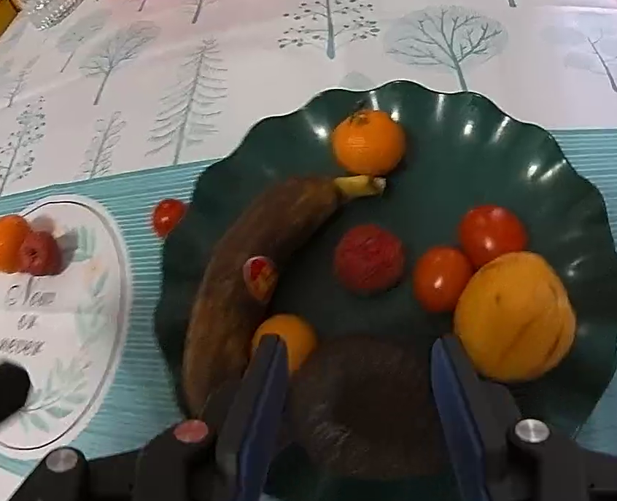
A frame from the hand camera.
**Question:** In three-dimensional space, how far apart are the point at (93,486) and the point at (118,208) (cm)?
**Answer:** 26.4 centimetres

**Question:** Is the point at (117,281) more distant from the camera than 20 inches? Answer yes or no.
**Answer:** No

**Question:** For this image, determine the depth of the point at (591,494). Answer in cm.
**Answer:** 5.9 centimetres

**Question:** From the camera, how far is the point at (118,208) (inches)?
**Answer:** 11.9 inches

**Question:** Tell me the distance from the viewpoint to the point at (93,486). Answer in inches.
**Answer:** 2.7 inches

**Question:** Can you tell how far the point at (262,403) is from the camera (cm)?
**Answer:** 9.3 centimetres

